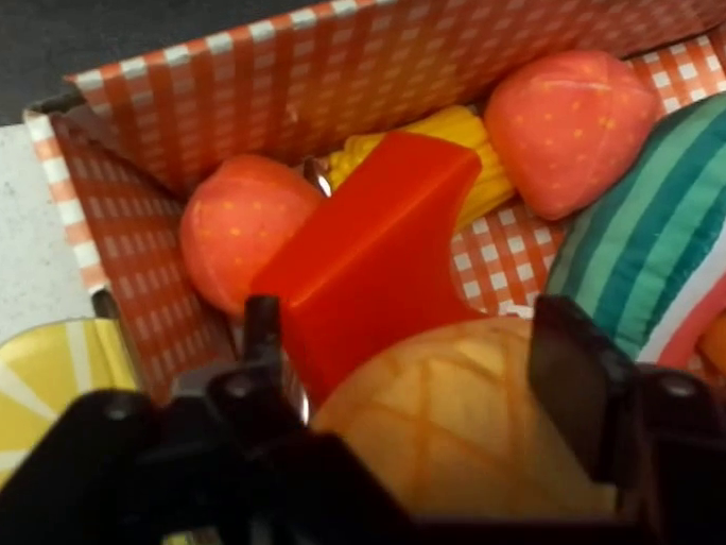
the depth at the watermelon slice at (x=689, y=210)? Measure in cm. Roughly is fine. The watermelon slice at (x=689, y=210) sits about 26 centimetres away.
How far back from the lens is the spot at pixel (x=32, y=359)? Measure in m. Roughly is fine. 0.17 metres, roughly.
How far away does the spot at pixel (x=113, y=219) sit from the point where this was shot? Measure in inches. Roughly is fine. That's 8 inches.
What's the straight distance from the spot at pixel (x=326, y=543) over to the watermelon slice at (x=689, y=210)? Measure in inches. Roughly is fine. About 8 inches apart.
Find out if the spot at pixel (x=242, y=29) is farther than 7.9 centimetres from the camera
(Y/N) Y.
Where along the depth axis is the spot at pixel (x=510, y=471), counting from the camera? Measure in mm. Somewhere near 166 millimetres.
